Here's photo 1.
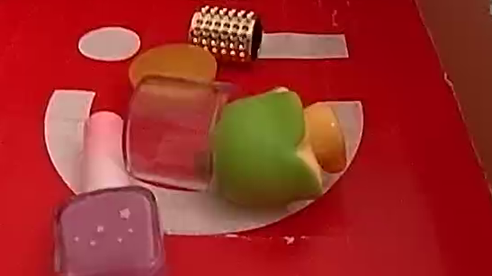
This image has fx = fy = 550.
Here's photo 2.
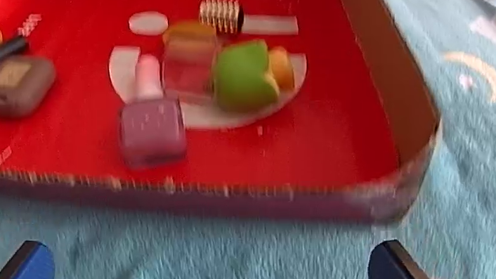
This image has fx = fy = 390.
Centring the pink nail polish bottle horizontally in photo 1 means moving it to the right.
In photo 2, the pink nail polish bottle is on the left.
